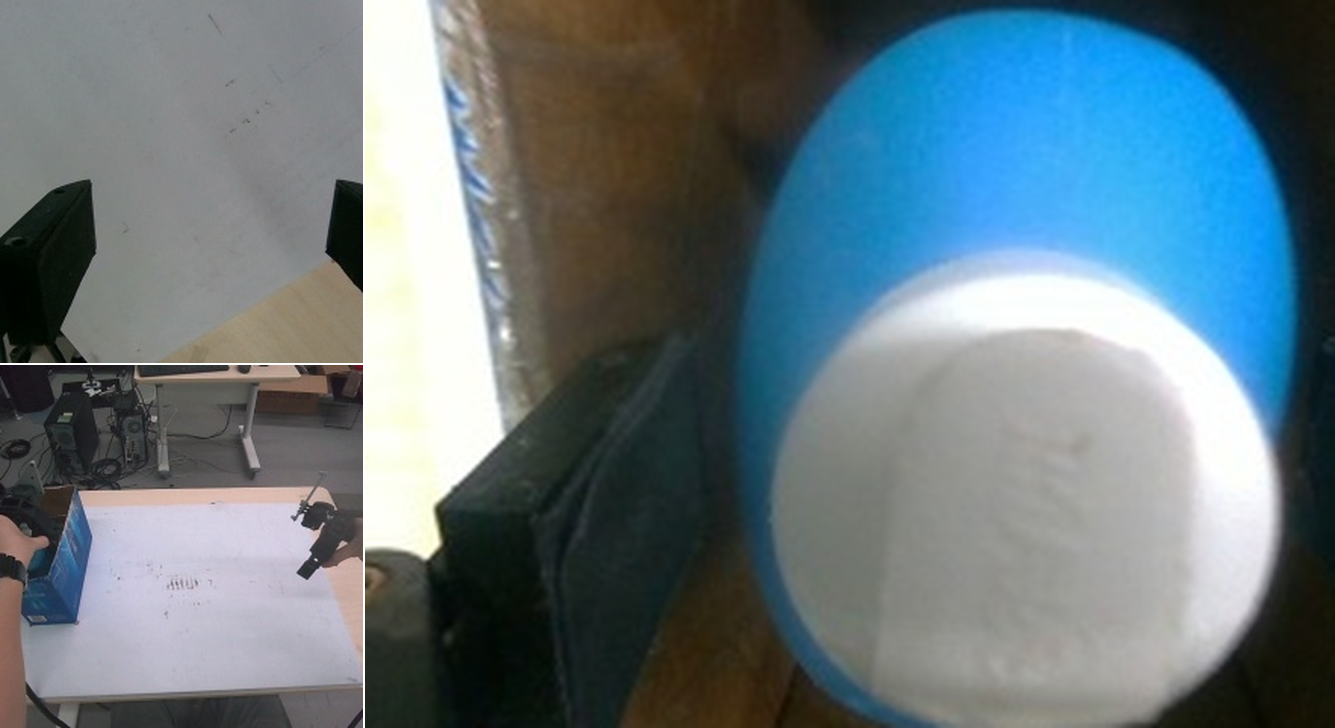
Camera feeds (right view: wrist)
Q: Roughly how much farther back than the point at [625, 195] is the point at [457, 270]?
Options: 57.8 cm | 106.7 cm | 16.9 cm | 31.3 cm
A: 16.9 cm
Q: What is the distance between the camera and the point at [436, 260]?
Options: 16.1 cm | 27.7 cm
A: 27.7 cm
Q: how far away is the point at [614, 450] from the camera in this shot
Options: 19.6 cm | 12.0 cm | 7.4 cm
A: 7.4 cm
Q: Work out how far the point at [477, 281] is from the camera's viewpoint.
Options: 15.7 cm | 8.6 cm
A: 8.6 cm
